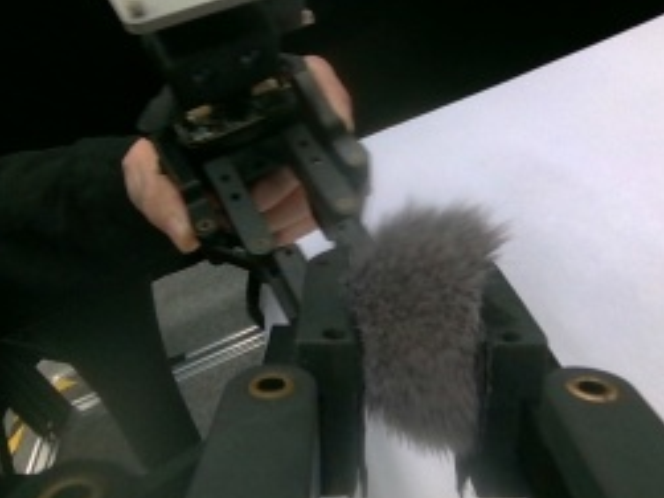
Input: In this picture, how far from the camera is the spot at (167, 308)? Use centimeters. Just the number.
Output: 184.2
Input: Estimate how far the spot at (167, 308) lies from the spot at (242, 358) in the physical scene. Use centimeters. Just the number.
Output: 45.5
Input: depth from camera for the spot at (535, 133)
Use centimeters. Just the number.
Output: 42.3
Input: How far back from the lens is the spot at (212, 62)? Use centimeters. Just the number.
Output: 21.5
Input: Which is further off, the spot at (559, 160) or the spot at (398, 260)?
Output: spot at (559, 160)
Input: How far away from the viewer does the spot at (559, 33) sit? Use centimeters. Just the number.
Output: 84.0
